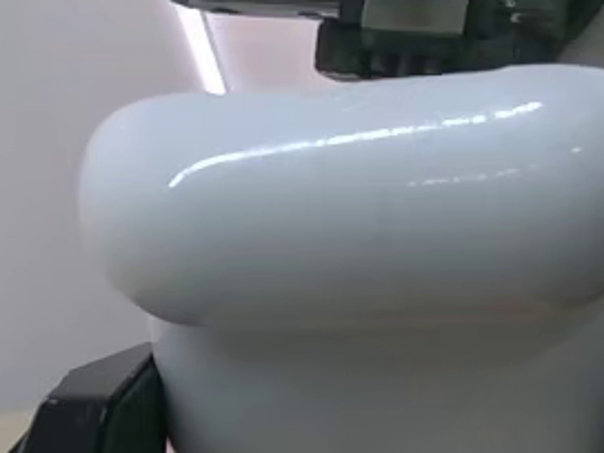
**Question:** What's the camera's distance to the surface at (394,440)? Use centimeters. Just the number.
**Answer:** 8.9

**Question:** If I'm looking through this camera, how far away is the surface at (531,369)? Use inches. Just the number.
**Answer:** 3.3

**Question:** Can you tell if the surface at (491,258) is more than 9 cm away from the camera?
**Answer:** No

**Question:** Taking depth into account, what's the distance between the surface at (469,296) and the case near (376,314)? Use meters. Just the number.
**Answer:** 0.008

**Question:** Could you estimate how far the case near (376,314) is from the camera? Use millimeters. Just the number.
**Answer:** 77

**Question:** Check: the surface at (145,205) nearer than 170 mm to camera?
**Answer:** Yes

